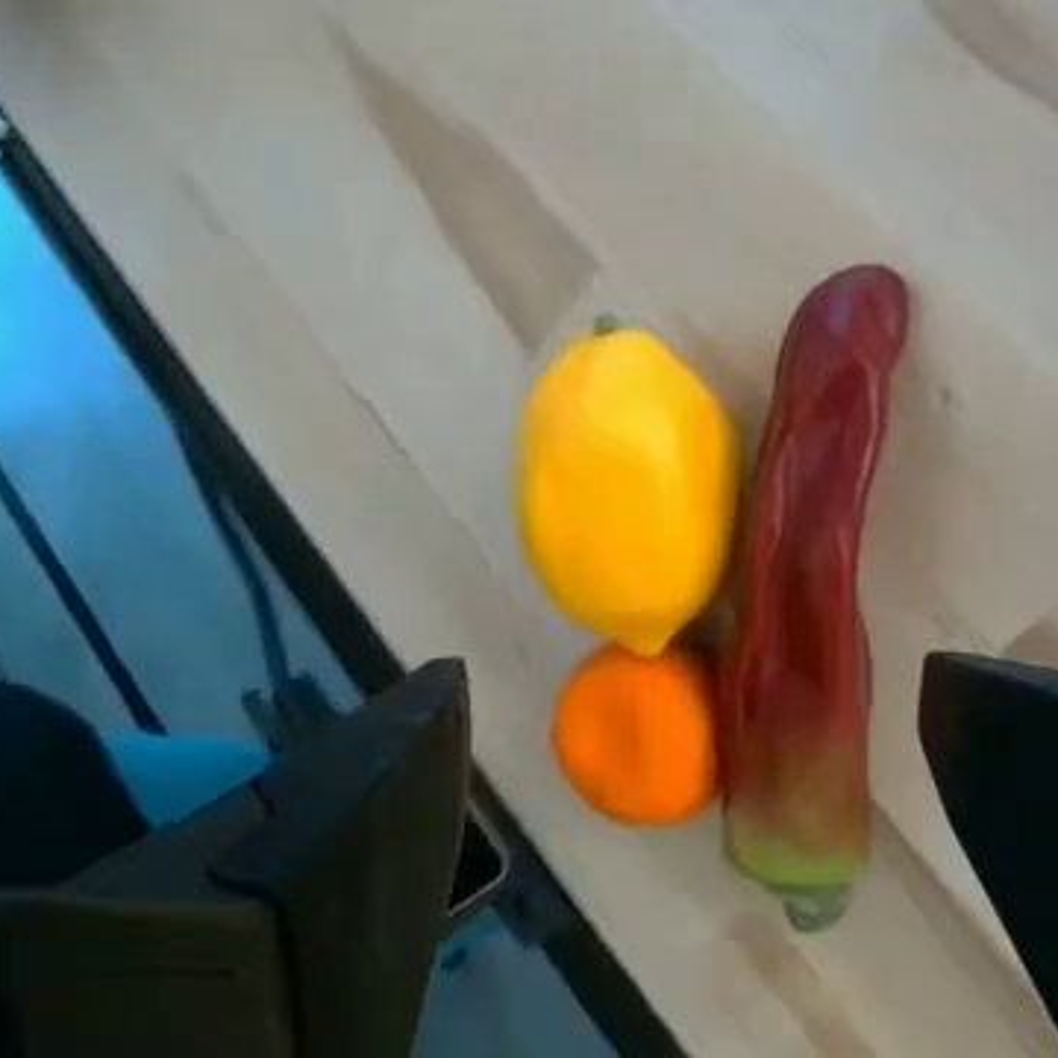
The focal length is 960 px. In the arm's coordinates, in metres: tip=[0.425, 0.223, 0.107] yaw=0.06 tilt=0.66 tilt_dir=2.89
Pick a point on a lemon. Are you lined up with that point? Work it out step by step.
Lemon: at (630, 515)
Where the gripper would land if lowered vertically: (975, 550)
Gap right in the image ~ -0.052 m
Gap up in the image ~ 0.008 m
Image right, in the arm's axes = (cos(yaw), sin(yaw)) = (cos(0.06), sin(0.06)) = (0.998, 0.060)
Image up, in the arm's axes = (-sin(yaw), cos(yaw)) = (-0.060, 0.998)
Move = gap right * image right + gap up * image up = -0.052 * (0.998, 0.060) + 0.008 * (-0.060, 0.998) = (-0.052, 0.005) m
Goal = tip + move = (0.425, 0.223) + (-0.052, 0.005) = (0.373, 0.228) m
Length of the move = sqrt((-0.052)**2 + 0.005**2) = 0.052 m
Lined up (within 0.02 m)? 0.052 >= 0.02, so no
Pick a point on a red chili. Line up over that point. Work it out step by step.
Red chili: at (812, 615)
Where the gripper would land if lowered vertically: (975, 550)
Gap right in the image ~ -0.020 m
Gap up in the image ~ -0.009 m
Image right, in the arm's axes = (cos(yaw), sin(yaw)) = (cos(0.06), sin(0.06)) = (0.998, 0.060)
Image up, in the arm's axes = (-sin(yaw), cos(yaw)) = (-0.060, 0.998)
Move = gap right * image right + gap up * image up = -0.020 * (0.998, 0.060) + (-0.009) * (-0.060, 0.998) = (-0.019, -0.010) m
Goal = tip + move = (0.425, 0.223) + (-0.019, -0.010) = (0.406, 0.213) m
Length of the move = sqrt((-0.019)**2 + (-0.010)**2) = 0.021 m
Lined up already (within 0.02 m)? 0.021 >= 0.02, so no
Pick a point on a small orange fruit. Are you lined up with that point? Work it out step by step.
Small orange fruit: at (639, 733)
Where the gripper would land if lowered vertically: (975, 550)
Gap right in the image ~ -0.059 m
Gap up in the image ~ -0.042 m
Image right, in the arm's axes = (cos(yaw), sin(yaw)) = (cos(0.06), sin(0.06)) = (0.998, 0.060)
Image up, in the arm's axes = (-sin(yaw), cos(yaw)) = (-0.060, 0.998)
Move = gap right * image right + gap up * image up = -0.059 * (0.998, 0.060) + (-0.042) * (-0.060, 0.998) = (-0.056, -0.045) m
Goal = tip + move = (0.425, 0.223) + (-0.056, -0.045) = (0.369, 0.178) m
Length of the move = sqrt((-0.056)**2 + (-0.045)**2) = 0.072 m
Lined up (within 0.02 m)? 0.072 >= 0.02, so no
